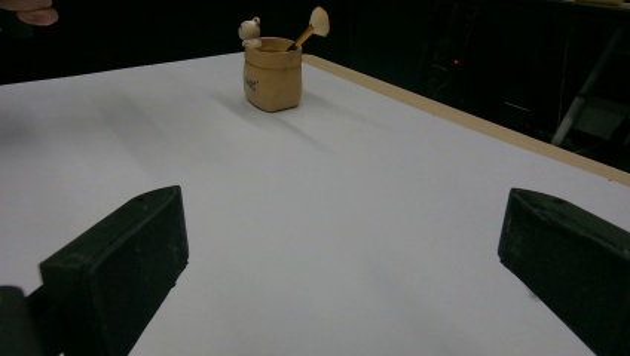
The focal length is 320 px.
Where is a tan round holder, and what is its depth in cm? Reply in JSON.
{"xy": [272, 70], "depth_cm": 38.9}
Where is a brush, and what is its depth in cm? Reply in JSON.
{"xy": [318, 27], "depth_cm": 35.5}
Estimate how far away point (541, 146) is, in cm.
42.1
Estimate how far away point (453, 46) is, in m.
1.726
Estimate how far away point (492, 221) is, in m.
0.269
